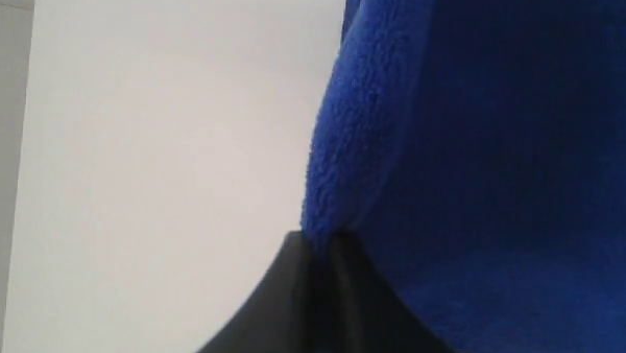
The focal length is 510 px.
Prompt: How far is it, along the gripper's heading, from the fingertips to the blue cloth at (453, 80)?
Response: 1.6 inches

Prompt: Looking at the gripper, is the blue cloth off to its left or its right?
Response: right

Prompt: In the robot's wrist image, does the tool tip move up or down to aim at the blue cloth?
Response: up

